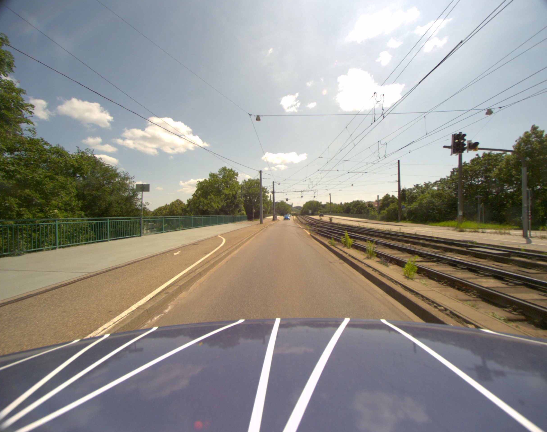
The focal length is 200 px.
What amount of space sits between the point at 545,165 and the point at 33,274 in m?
41.3

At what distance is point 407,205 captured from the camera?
3834cm

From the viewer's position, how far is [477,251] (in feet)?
26.8

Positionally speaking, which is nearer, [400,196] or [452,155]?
[452,155]

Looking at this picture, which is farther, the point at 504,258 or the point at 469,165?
the point at 469,165

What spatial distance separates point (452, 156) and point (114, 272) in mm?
17252

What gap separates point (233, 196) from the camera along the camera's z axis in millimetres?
35945

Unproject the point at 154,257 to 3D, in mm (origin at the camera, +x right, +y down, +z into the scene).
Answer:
(-4743, 1666, 8262)

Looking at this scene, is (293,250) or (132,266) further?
(293,250)

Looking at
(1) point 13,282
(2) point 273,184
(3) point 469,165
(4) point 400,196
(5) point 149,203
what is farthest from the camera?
(2) point 273,184

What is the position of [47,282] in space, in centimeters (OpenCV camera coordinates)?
(-573, 168, 534)

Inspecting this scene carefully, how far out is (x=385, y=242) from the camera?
37.5ft

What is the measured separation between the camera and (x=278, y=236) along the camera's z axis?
1495 centimetres

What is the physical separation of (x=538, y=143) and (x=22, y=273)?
43.1 metres

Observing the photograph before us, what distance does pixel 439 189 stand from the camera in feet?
109

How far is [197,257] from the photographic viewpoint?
25.2ft

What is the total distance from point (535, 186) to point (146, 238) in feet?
137

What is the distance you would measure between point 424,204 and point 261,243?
3347 cm

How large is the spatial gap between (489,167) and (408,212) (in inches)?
462

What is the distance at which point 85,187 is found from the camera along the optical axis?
34640 mm

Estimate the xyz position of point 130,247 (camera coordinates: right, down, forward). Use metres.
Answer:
(-7.25, 1.58, 10.54)

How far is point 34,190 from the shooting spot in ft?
26.3

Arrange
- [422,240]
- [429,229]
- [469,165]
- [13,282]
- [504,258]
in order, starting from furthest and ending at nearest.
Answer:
1. [469,165]
2. [429,229]
3. [422,240]
4. [504,258]
5. [13,282]
